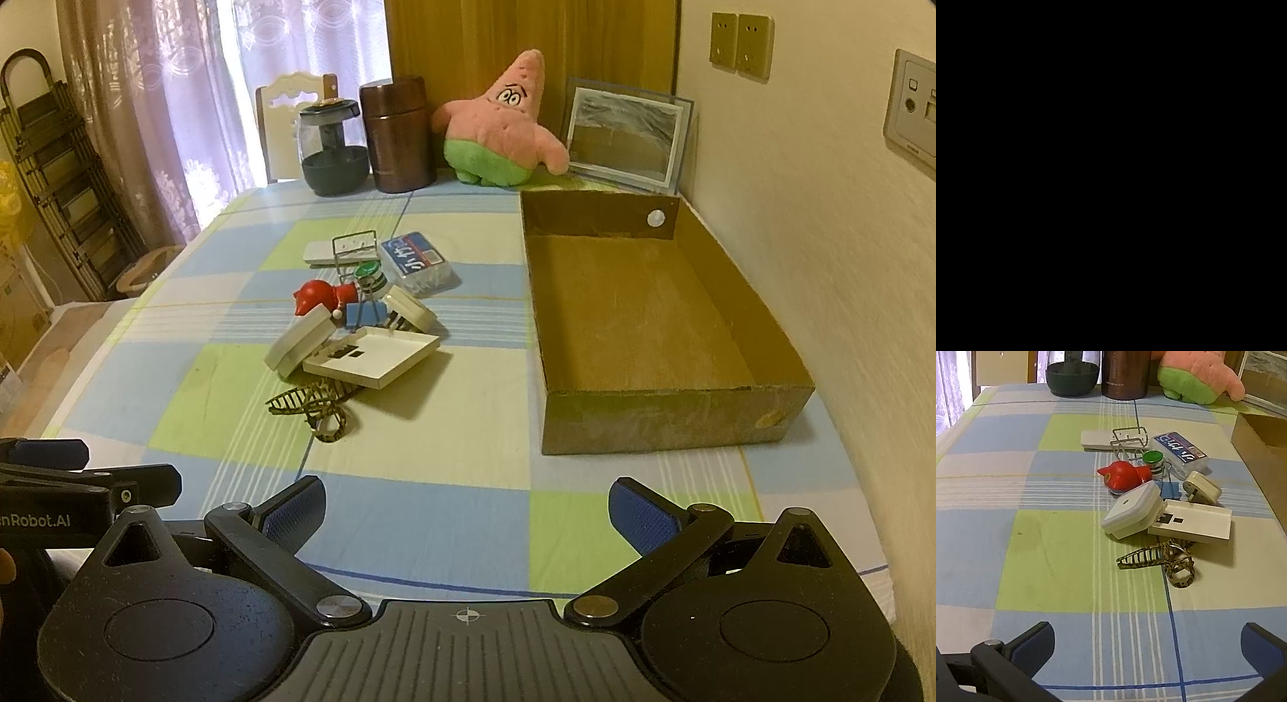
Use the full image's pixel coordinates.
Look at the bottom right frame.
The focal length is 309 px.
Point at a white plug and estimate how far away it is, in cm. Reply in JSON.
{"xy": [1202, 487], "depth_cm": 37.9}
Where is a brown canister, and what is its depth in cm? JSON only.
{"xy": [1126, 359], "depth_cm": 57.0}
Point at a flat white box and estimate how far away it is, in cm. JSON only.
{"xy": [1192, 526], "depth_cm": 35.5}
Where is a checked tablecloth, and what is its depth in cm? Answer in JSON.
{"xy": [971, 544], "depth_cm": 32.0}
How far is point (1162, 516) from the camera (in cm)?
37.0
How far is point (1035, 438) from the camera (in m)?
0.49
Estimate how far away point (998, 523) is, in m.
0.35
